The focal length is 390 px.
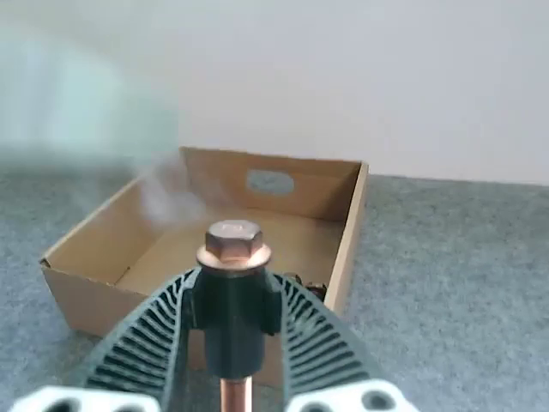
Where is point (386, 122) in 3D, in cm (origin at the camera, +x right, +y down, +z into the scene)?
(12.1, -8.3, 40.6)

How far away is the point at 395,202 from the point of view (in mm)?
393

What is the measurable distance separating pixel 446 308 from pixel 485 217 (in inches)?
5.20

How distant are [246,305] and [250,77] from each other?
0.34 m

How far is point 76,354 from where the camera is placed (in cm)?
25.9

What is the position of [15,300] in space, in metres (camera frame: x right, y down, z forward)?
(-0.196, 0.076, 0.299)

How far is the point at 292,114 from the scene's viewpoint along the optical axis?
0.43 m

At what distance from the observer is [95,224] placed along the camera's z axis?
0.921ft

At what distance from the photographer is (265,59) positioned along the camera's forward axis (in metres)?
0.40

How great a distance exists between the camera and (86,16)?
0.42 m

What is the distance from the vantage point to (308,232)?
358 millimetres

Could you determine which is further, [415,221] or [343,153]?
[343,153]

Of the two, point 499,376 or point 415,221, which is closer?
point 499,376

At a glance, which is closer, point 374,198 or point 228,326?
point 228,326

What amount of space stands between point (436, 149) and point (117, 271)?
0.33 metres

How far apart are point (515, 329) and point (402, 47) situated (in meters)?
0.26

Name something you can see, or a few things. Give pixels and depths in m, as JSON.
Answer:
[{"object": "bolted sleeve", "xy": [232, 325], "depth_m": 0.114}, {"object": "cardboard box", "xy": [86, 257], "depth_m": 0.275}]

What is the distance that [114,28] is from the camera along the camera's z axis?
0.42 meters
